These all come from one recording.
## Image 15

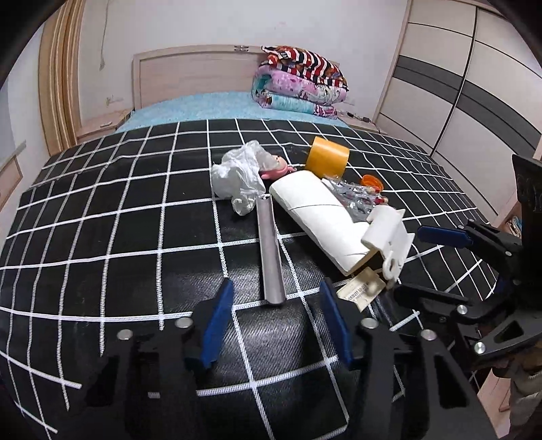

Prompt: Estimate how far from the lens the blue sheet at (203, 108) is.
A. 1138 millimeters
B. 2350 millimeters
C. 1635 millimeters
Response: A.

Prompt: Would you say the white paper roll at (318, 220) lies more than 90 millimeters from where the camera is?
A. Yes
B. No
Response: A.

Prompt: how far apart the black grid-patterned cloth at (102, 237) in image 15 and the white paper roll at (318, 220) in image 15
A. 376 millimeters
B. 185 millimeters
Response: B.

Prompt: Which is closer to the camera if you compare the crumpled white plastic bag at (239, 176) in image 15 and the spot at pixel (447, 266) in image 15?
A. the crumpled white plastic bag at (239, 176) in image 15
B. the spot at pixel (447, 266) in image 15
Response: A.

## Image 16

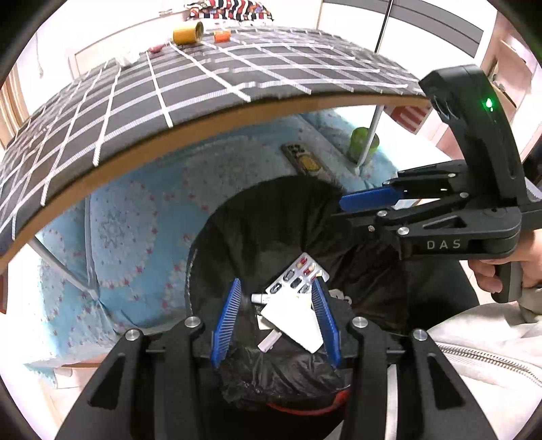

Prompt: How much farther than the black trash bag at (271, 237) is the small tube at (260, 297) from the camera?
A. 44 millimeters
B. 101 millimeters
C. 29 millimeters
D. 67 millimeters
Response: A.

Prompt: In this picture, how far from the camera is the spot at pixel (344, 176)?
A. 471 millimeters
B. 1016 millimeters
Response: A.

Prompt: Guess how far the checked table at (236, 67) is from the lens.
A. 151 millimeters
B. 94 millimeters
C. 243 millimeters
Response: A.

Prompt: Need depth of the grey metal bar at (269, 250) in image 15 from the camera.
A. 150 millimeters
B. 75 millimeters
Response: A.

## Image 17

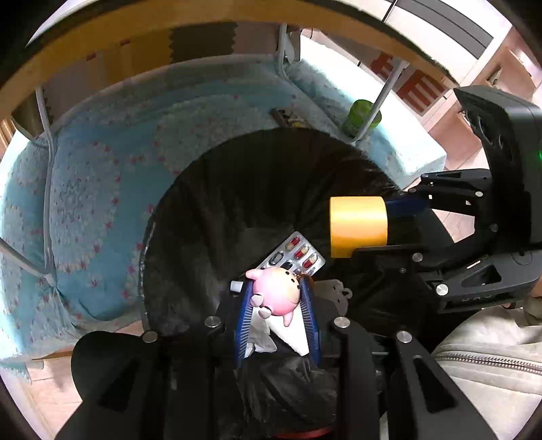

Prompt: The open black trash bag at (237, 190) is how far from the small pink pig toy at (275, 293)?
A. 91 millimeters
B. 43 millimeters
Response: A.

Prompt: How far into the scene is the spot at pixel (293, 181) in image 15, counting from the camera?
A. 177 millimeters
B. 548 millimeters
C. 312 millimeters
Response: A.

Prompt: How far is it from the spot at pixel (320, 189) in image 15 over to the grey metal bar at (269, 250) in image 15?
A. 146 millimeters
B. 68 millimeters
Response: B.

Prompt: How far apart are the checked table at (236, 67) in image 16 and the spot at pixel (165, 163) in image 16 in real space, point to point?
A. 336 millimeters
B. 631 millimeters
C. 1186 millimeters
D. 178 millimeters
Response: A.

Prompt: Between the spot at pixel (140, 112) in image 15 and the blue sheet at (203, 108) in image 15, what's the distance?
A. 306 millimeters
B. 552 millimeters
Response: B.

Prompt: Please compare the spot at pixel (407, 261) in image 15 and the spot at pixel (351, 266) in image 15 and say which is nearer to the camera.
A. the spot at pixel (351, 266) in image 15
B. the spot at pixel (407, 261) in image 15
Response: A.

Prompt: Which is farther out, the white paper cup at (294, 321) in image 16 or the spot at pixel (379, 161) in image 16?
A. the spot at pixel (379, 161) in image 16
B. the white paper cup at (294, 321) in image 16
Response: A.

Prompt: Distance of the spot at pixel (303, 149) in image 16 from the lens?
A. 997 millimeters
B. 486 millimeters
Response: B.

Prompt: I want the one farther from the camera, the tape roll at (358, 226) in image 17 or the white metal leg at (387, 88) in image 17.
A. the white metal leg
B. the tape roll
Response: A.

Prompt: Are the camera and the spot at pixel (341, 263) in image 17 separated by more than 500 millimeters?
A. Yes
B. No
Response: B.

